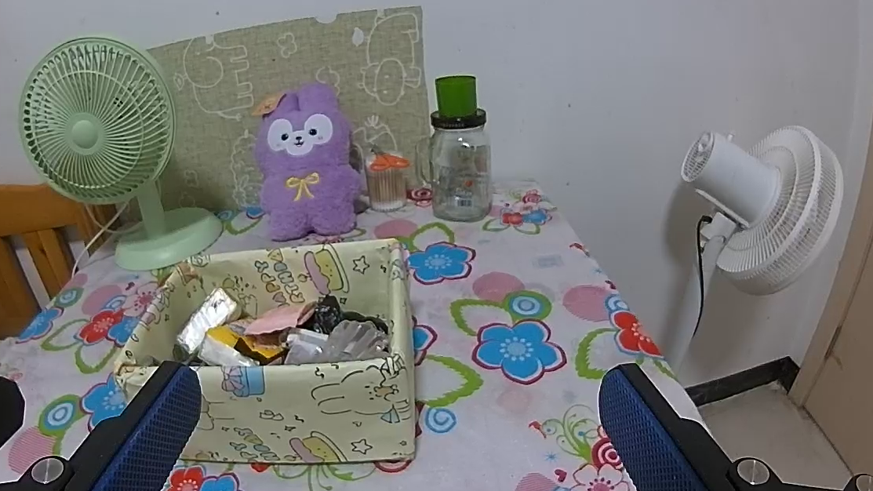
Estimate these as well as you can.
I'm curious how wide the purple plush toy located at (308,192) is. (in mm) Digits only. 125
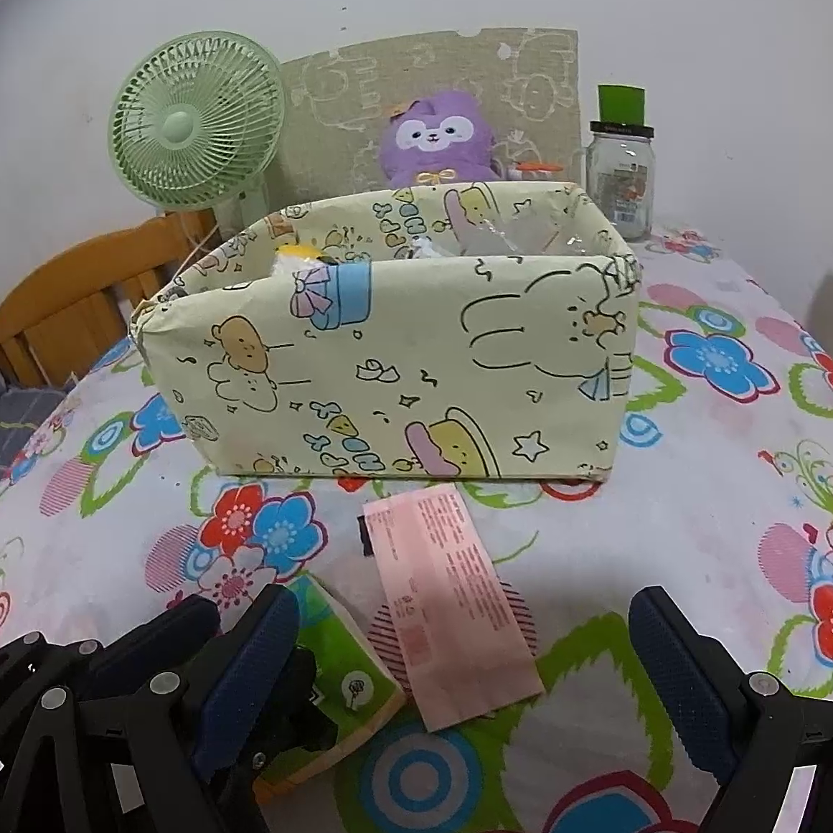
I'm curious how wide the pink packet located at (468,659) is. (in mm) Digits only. 38
